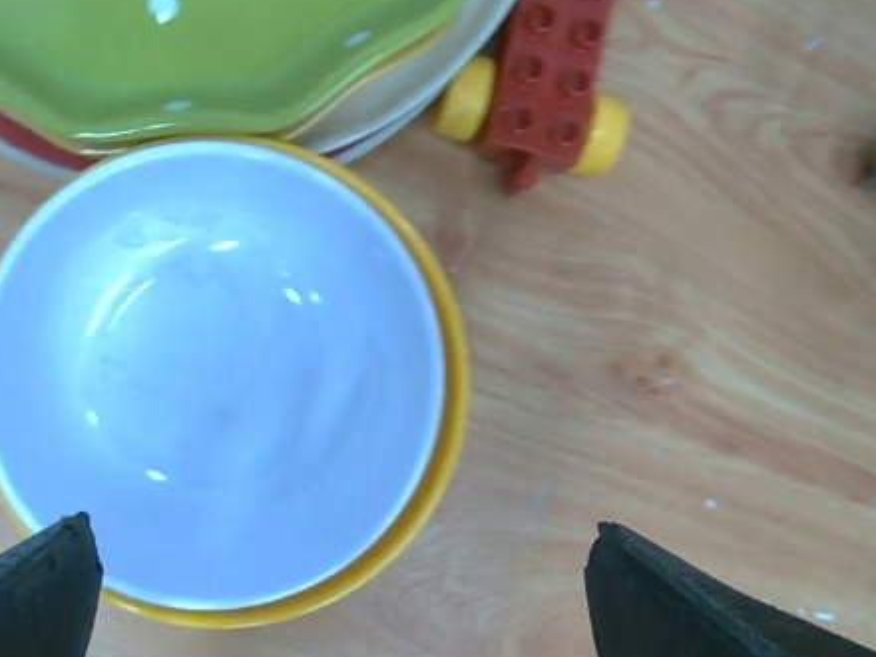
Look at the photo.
**Which half of the frame is the better place to drop a tool that must not touch the part of the green plate at (126, 48), left or right?**
Right.

**Should a rope on the green plate at (126, 48) be pulled leftwards to centre it in the frame?**
No.

